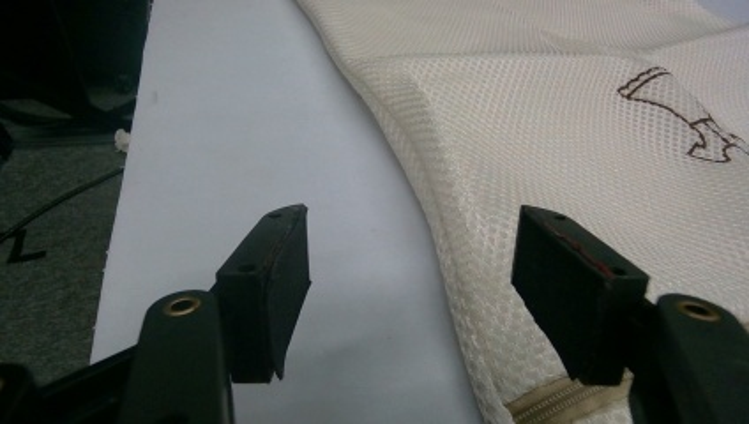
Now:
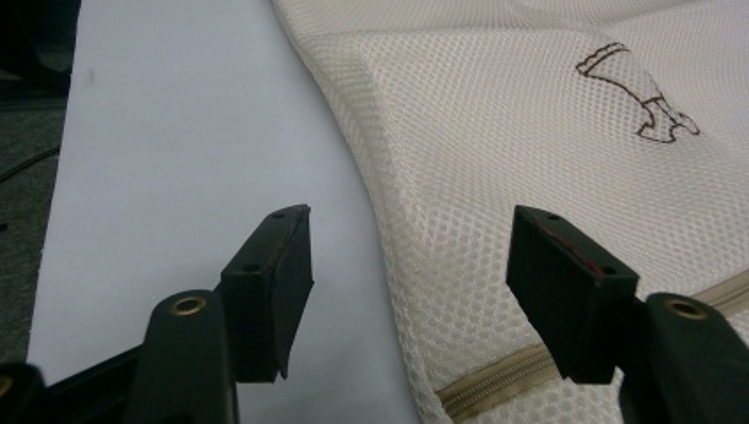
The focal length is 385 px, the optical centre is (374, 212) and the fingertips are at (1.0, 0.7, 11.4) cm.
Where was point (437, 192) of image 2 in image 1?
[494, 202]
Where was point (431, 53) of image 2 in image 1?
[477, 75]
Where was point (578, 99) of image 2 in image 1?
[622, 121]
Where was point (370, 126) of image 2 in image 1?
[422, 139]
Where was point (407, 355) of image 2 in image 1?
[471, 365]
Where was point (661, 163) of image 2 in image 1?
[718, 182]
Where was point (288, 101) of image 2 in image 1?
[337, 121]
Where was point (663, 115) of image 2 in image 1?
[714, 136]
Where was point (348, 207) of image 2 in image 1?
[400, 219]
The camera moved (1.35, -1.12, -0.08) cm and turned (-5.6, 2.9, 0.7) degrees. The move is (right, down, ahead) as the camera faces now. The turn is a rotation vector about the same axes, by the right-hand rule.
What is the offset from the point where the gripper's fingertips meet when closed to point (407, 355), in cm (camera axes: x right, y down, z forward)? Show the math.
In image 1: (471, 365)
Lens distortion: small
Corrected for the turn = (471, 365) rotated by (5.6, -2.9, -0.7) degrees = (449, 320)
Shift in x = 449 − 407 = 42 px
Pixels from centre = 449 − 374 = 75 px
Depth = (focal length × move right − pixels from centre × move ahead) ÷ shift = (385 × 1.35 − 75 × (-0.08)) ÷ 42 = (519.75 − (-6)) ÷ 42 = 525.75 ÷ 42 = 12.5 cm
Right of the camera = (x − centre x) × depth ÷ focal length = (407 − 374) × 12.5 ÷ 385 = 1.1 cm
Down from the camera = (y − centre y) × depth ÷ focal length = (355 − 212) × 12.5 ÷ 385 = 4.6 cm
From the fingertips = (right, down, depth) − fingertips = (1.1, 4.6, 12.5) − (1.0, 0.7, 11.4) = (0.1, 3.9, 1.1) cm
If I closed now, would that point be between the fingertips? no
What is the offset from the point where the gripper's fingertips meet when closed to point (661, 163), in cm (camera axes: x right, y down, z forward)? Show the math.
In image 1: (718, 182)
Lens distortion: small
Corrected for the turn = (718, 182) rotated by (5.6, -2.9, -0.7) degrees = (688, 142)
Shift in x = 688 − 661 = 27 px
Pixels from centre = 688 − 374 = 314 px
Depth = (focal length × move right − pixels from centre × move ahead) ÷ shift = (385 × 1.35 − 314 × (-0.08)) ÷ 27 = (519.75 − (-25.12)) ÷ 27 = 544.87 ÷ 27 = 20.2 cm
Right of the camera = (x − centre x) × depth ÷ focal length = (661 − 374) × 20.2 ÷ 385 = 15.1 cm
Down from the camera = (y − centre y) × depth ÷ focal length = (163 − 212) × 20.2 ÷ 385 = -2.6 cm
From the fingertips = (right, down, depth) − fingertips = (15.1, -2.6, 20.2) − (1.0, 0.7, 11.4) = (14.1, -3.3, 8.8) cm
If I closed now, would that point be between the fingertips? no
